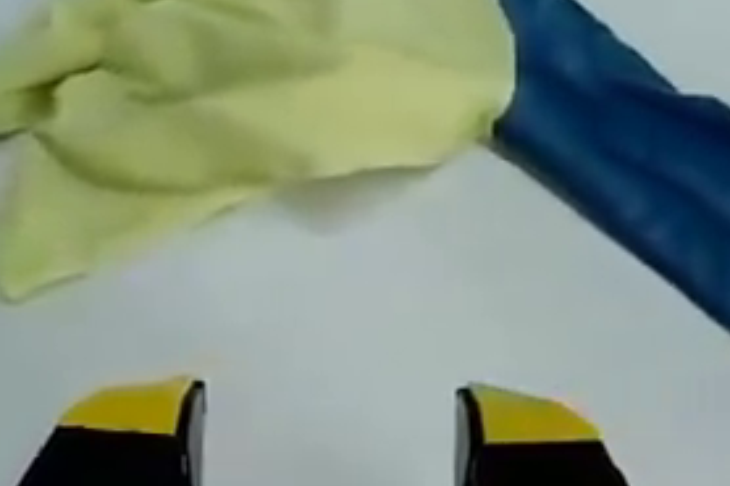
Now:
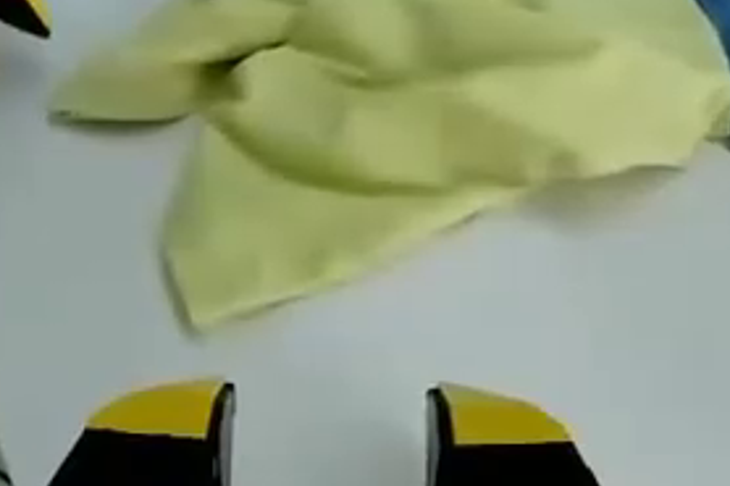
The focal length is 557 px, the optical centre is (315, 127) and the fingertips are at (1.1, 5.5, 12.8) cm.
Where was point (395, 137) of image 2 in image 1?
[164, 146]
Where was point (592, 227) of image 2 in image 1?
[340, 221]
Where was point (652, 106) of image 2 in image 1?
[399, 114]
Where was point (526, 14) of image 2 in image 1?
[290, 36]
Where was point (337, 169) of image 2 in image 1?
[120, 174]
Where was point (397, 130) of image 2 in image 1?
[168, 140]
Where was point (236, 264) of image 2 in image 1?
[38, 249]
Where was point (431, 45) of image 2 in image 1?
[207, 66]
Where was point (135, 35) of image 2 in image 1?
out of view
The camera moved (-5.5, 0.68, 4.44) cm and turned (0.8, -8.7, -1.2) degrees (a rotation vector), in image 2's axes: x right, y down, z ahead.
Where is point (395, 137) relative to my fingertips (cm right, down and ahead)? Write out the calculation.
Match in image 1: (164, 146)
Lens distortion: small
Without the rotation = (164, 146) rotated by (-0.8, 8.7, 1.2) degrees = (251, 151)
Parallax in x = 251 - 395 = -144 px
Pixels from centre = 251 - 315 = -64 px
Depth = (focal length * move right - pixels from centre * move ahead) / parallax = (557 * (-5.5) - (-64) * 4.44) / (-144) = (-3063.5 - (-284.16)) / (-144) = -2779.34 / (-144) = 19.3 cm
Right of the camera = (x - centre x) * depth / focal length = (395 - 315) * 19.3 / 557 = 2.8 cm
Down from the camera = (y - centre y) * depth / focal length = (137 - 127) * 19.3 / 557 = 0.3 cm
From the fingertips = (right, down, depth) - fingertips = (2.8, 0.3, 19.3) - (1.1, 5.5, 12.8) = (1.7, -5.2, 6.5) cm
Would closing now pinch that exact spot? no
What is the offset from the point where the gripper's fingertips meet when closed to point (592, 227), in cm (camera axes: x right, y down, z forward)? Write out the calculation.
Match in image 1: (340, 221)
Lens distortion: too large to triangulate
Estimated depth: about 16.2 cm
Right of the camera: about 8.9 cm
Down from the camera: about 3.2 cm
From the fingertips = (right, down, depth) - fingertips = (8.9, 3.2, 16.2) - (1.1, 5.5, 12.8) = (7.8, -2.3, 3.4) cm
Would closing now pinch that exact spot? no
